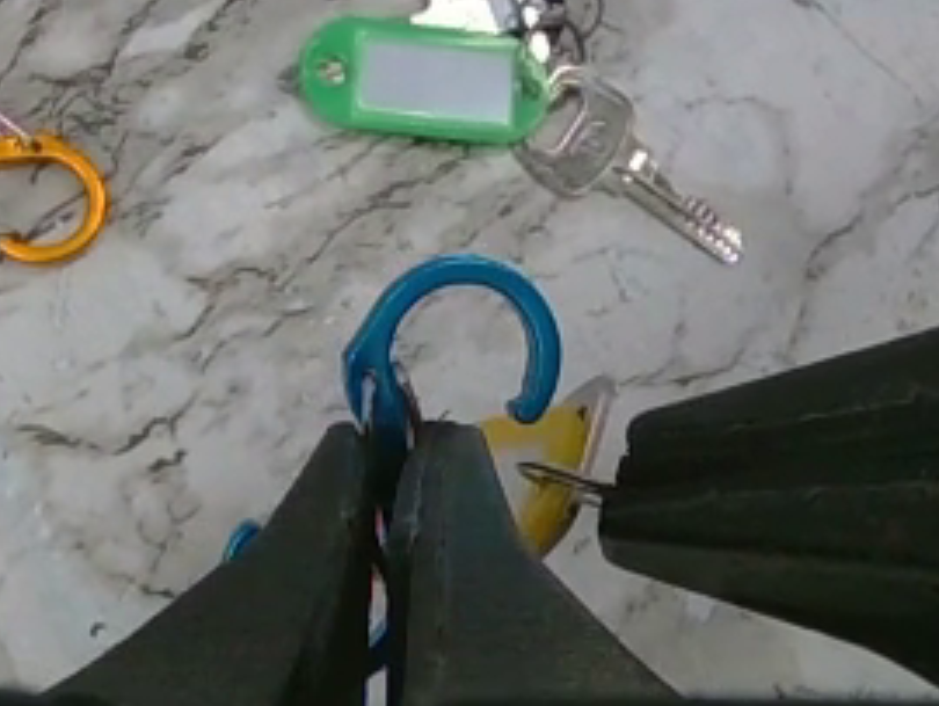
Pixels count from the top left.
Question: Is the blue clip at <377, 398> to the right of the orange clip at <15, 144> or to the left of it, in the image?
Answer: right

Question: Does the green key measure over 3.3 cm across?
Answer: Nope.

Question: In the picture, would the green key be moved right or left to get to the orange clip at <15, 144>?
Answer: left

